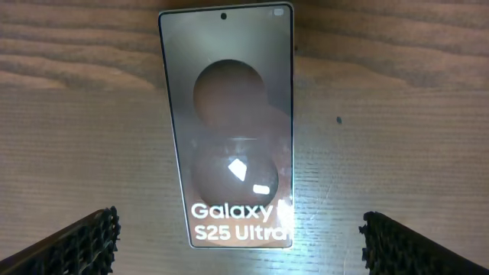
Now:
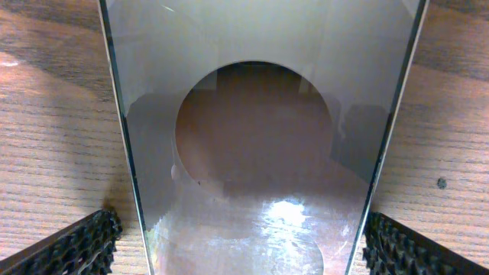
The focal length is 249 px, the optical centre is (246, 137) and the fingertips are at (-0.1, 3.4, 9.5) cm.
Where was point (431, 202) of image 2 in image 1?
[334, 133]
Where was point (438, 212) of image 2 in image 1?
[342, 140]
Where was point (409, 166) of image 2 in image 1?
[318, 112]
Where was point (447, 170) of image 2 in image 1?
[340, 112]
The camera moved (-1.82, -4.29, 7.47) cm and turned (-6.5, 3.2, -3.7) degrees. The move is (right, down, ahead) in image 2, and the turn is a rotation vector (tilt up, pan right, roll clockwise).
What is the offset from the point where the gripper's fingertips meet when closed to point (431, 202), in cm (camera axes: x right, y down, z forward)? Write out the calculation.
Same point in image 1: (334, 133)
Lens distortion: small
Corrected for the turn = (334, 133) rotated by (6.5, -3.2, 3.7) degrees = (320, 110)
Shift in x = 320 − 431 = -111 px
Pixels from centre = 320 − 246 = 74 px
Depth = (focal length × move right − pixels from centre × move ahead) / shift = (249 × (-1.82) − 74 × 7.47) / (-111) = (-453.18 − 552.78) / (-111) = -1005.96 / (-111) = 9.1 cm
Right of the camera = (x − centre x) × depth / focal length = (431 − 246) × 9.1 / 249 = 6.8 cm
Down from the camera = (y − centre y) × depth / focal length = (202 − 137) × 9.1 / 249 = 2.4 cm
From the fingertips = (right, down, depth) − fingertips = (6.8, 2.4, 9.1) − (-0.1, 3.4, 9.5) = (6.9, -1.0, -0.4) cm
Is that point where the fingertips would close? no
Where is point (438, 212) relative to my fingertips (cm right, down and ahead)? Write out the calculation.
Same point in image 1: (342, 140)
Lens distortion: small
Corrected for the turn = (342, 140) rotated by (6.5, -3.2, 3.7) degrees = (327, 118)
Shift in x = 327 − 438 = -111 px
Pixels from centre = 327 − 246 = 81 px
Depth = (focal length × move right − pixels from centre × move ahead) / shift = (249 × (-1.82) − 81 × 7.47) / (-111) = (-453.18 − 605.07) / (-111) = -1058.25 / (-111) = 9.5 cm
Right of the camera = (x − centre x) × depth / focal length = (438 − 246) × 9.5 / 249 = 7.3 cm
Down from the camera = (y − centre y) × depth / focal length = (212 − 137) × 9.5 / 249 = 2.9 cm
From the fingertips = (right, down, depth) − fingertips = (7.3, 2.9, 9.5) − (-0.1, 3.4, 9.5) = (7.4, -0.5, 0.0) cm
Is that point where the fingertips would close? no
